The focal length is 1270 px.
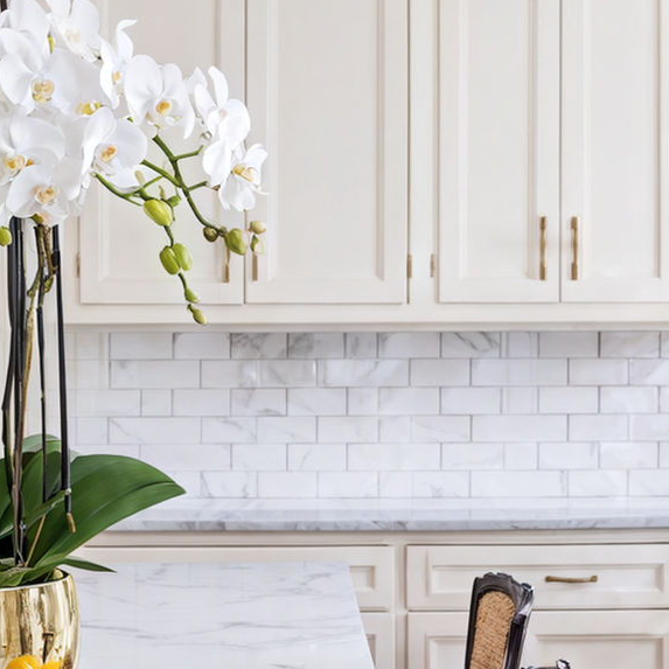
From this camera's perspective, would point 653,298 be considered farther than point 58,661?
Yes

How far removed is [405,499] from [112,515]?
2.40 meters

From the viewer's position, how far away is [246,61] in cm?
336

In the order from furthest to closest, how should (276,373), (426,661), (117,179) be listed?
1. (276,373)
2. (426,661)
3. (117,179)

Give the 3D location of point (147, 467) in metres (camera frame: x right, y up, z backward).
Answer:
(-0.21, -0.15, -1.44)

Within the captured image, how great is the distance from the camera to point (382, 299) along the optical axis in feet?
11.1

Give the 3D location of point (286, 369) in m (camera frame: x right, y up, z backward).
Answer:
(-0.14, -0.10, -3.73)

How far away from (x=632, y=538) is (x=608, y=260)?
2.41ft

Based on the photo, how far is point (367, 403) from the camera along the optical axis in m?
3.73

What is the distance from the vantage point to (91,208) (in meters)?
3.29

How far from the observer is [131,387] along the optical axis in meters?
3.69

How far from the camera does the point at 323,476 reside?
3.72m

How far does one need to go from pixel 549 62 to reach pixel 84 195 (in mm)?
2433

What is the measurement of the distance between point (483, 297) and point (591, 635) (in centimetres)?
90

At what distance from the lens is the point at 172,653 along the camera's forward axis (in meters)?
1.66

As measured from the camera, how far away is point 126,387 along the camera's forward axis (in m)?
3.69

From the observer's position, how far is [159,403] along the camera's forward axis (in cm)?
370

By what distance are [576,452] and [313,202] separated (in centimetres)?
110

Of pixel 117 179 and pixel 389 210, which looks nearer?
pixel 117 179

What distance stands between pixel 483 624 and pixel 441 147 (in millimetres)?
1679

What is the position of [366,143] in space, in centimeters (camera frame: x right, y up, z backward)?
(8, 51, -339)

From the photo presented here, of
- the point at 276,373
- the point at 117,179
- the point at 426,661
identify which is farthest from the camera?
the point at 276,373
